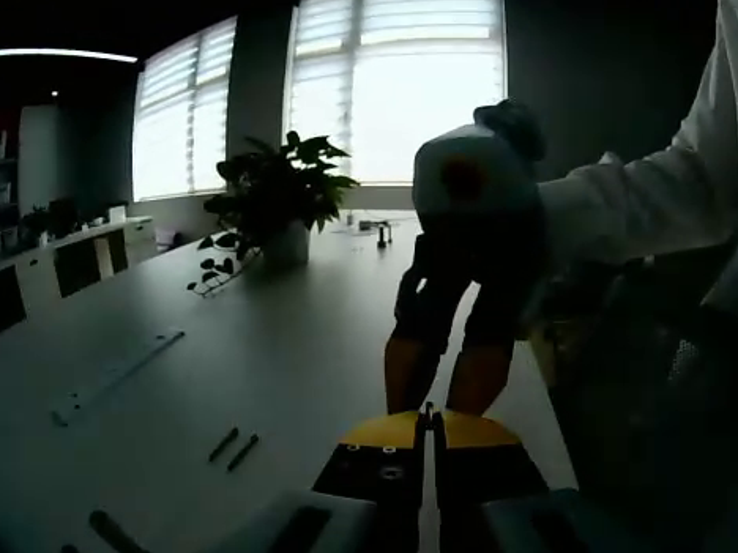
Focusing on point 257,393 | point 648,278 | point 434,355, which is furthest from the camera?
point 257,393

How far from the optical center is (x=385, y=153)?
7.965ft

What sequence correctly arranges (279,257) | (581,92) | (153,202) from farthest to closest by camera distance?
1. (153,202)
2. (581,92)
3. (279,257)

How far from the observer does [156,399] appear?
0.349 metres

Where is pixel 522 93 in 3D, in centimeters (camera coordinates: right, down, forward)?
(106.6, -133.4, 195.7)

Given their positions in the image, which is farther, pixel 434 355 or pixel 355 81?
pixel 355 81

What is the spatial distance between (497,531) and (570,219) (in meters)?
0.240

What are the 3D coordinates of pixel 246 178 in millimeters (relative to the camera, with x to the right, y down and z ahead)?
(-333, -254, 823)

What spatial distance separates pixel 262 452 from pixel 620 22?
3200mm

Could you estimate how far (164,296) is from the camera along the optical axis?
2.266 feet

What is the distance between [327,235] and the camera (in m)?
1.301

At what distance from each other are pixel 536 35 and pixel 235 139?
2.669 metres

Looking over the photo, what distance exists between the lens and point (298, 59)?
236.9 cm

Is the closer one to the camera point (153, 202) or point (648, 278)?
point (648, 278)

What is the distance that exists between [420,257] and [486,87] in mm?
2450

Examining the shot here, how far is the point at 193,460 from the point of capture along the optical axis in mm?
263

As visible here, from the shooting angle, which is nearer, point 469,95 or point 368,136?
point 469,95

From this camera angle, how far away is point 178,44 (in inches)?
105.78

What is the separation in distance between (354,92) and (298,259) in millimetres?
2011

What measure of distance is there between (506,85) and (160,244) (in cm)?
367.9

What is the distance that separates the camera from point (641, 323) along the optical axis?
0.800ft

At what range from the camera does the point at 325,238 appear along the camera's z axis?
4.026 feet

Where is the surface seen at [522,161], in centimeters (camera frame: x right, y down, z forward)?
(8.9, -6.8, 17.2)
